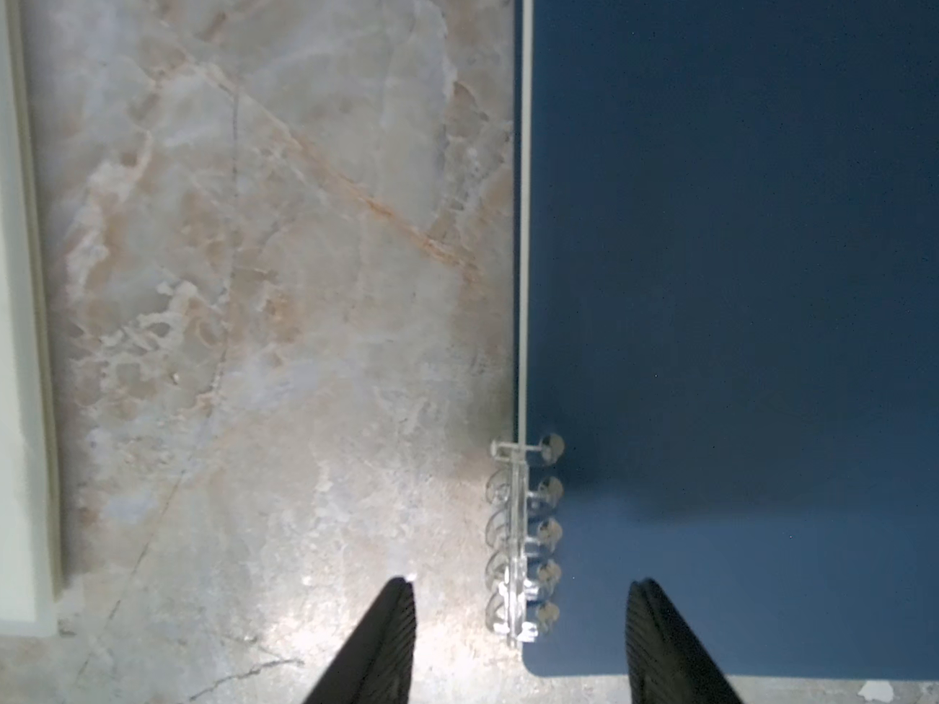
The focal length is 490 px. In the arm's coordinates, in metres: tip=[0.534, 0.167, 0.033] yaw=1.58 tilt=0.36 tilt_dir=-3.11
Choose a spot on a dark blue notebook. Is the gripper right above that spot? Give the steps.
Dark blue notebook: pixel (854, 159)
Spot straight below the gripper: (514, 546)
Gap right in the image: about 0.071 m
Gap up in the image: about 0.083 m
Image right, in the arm's axes = (cos(yaw), sin(yaw)) = (cos(1.58), sin(1.58)) = (-0.009, 1.000)
Image up, in the arm's axes = (-sin(yaw), cos(yaw)) = (-1.000, -0.009)
Move = gap right * image right + gap up * image up = 0.071 * (-0.009, 1.000) + 0.083 * (-1.000, -0.009) = (-0.084, 0.070) m
Goal = tip + move = (0.534, 0.167) + (-0.084, 0.070) = (0.450, 0.237) m
Length of the move = sqrt((-0.084)^2 + 0.070^2) = 0.109 m
Lined up (within 0.02 m)? 0.109 >= 0.02, so no
